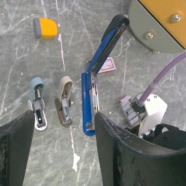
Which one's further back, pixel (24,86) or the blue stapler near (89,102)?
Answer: Looks like the blue stapler near (89,102).
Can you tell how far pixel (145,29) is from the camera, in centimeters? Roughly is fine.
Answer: Maybe 51 centimeters.
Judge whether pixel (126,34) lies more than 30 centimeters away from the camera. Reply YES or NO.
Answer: YES
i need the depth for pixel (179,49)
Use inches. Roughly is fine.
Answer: Its depth is about 21 inches.
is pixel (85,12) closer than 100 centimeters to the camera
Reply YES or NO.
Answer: YES
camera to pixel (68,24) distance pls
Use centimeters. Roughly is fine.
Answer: That's 43 centimeters.
